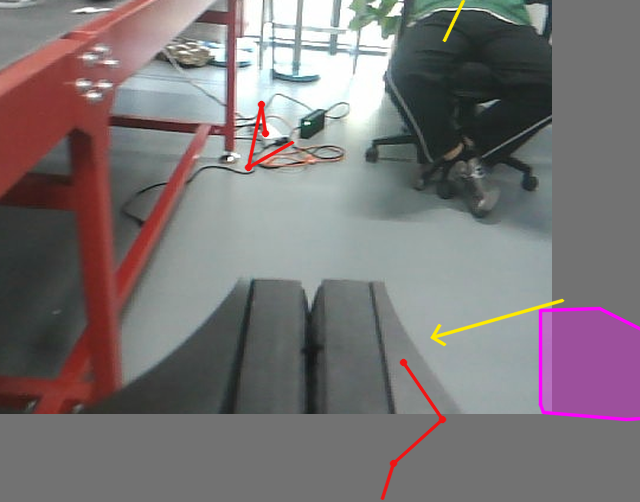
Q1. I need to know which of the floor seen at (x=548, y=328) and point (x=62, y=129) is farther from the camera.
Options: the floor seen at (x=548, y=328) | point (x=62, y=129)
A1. the floor seen at (x=548, y=328)

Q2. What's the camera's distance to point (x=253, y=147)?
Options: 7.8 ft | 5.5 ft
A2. 7.8 ft

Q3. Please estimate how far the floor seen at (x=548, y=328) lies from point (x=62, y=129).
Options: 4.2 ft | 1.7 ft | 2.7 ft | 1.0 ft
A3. 4.2 ft

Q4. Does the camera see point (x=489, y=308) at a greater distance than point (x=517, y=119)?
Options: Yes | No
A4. No

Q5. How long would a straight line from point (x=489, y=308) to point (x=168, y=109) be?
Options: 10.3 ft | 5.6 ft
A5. 5.6 ft

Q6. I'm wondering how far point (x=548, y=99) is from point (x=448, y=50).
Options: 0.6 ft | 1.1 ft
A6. 1.1 ft

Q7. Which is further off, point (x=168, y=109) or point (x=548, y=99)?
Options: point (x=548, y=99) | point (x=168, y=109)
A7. point (x=168, y=109)

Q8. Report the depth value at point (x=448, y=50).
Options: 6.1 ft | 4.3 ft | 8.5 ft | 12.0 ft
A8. 6.1 ft

